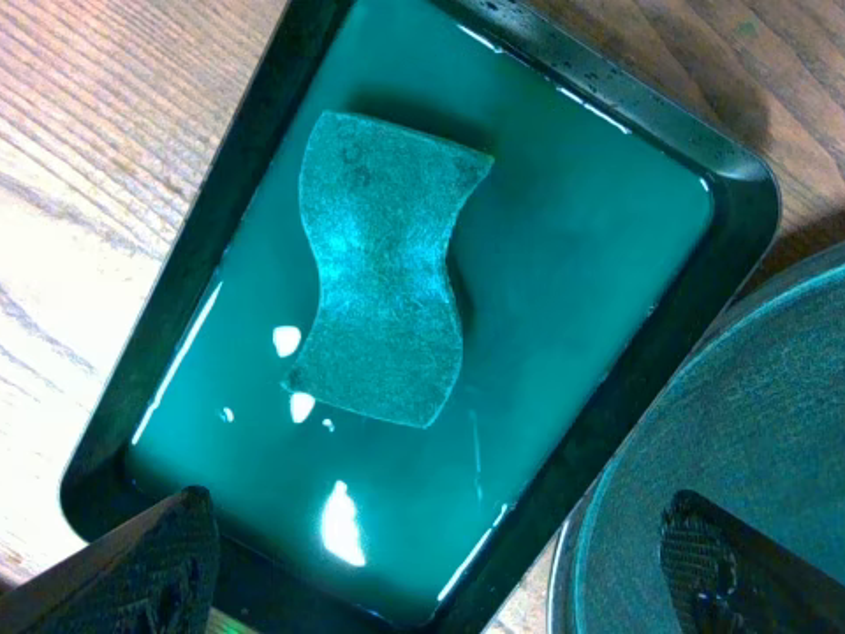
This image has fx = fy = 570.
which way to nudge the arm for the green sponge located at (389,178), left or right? Left.
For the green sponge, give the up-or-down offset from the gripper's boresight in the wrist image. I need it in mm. 25 mm up.
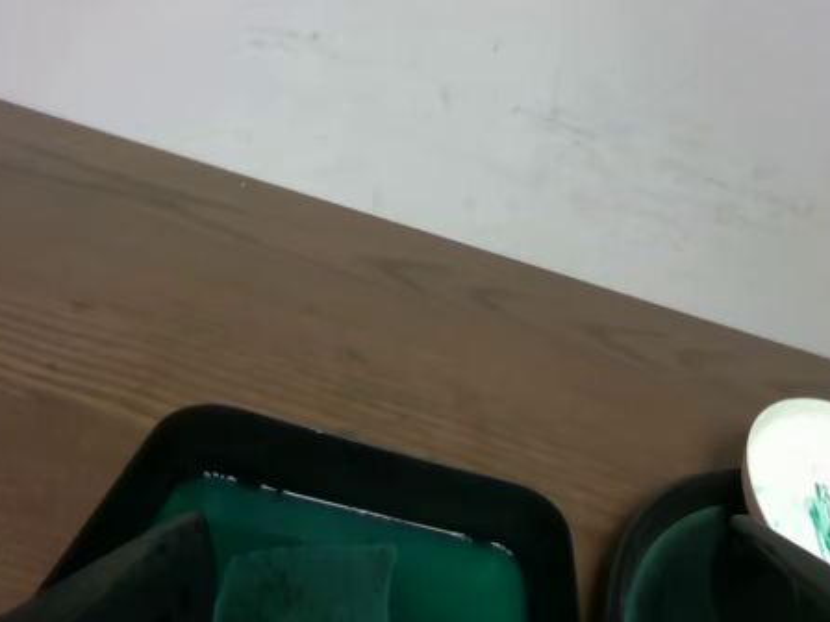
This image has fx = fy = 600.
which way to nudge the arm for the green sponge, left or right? Left.
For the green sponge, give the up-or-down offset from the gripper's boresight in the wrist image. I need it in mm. 111 mm down.
